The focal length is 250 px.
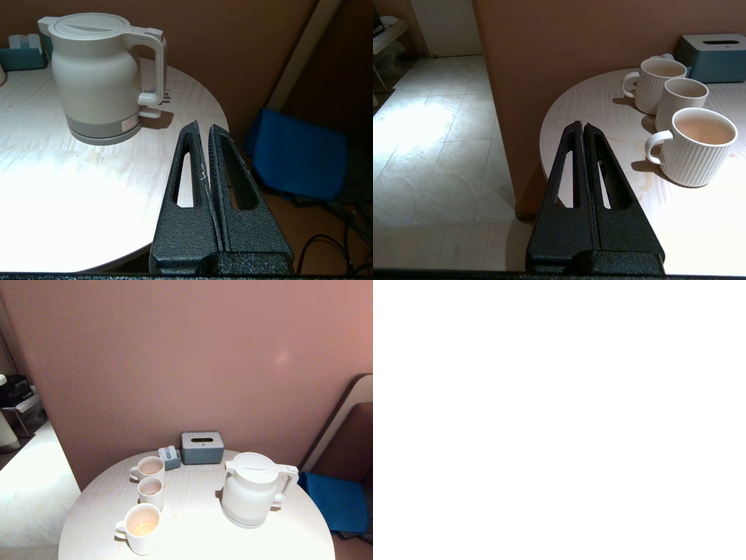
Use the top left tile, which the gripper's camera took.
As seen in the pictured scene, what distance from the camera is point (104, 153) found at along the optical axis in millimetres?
409

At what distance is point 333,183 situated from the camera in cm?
61.7

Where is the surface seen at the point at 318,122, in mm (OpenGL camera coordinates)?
(406, 54, -765)

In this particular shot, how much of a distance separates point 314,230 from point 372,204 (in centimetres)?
17.2

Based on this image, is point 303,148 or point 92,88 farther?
point 303,148

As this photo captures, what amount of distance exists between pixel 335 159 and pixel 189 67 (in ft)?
1.512

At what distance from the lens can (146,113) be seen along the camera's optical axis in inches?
17.36

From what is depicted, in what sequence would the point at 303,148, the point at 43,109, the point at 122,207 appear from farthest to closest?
1. the point at 303,148
2. the point at 43,109
3. the point at 122,207

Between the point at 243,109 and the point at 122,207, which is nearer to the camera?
the point at 122,207

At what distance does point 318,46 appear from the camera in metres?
0.639

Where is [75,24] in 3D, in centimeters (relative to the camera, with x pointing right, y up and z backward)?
(-15.9, 16.6, -35.9)

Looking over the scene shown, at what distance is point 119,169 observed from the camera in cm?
38.5

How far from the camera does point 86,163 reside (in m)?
0.392

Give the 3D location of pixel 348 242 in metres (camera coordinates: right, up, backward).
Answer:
(0.359, -0.226, -0.548)

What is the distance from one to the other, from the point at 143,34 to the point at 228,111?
54.7 cm

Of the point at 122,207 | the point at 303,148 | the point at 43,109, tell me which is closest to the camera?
the point at 122,207

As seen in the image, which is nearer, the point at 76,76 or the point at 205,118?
the point at 76,76

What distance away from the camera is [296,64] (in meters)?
0.687

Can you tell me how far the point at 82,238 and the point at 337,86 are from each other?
697 mm

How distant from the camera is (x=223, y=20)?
2.078 feet

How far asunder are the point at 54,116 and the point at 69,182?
16.3 centimetres

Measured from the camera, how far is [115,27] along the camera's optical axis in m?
0.355

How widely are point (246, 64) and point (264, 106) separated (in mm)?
171
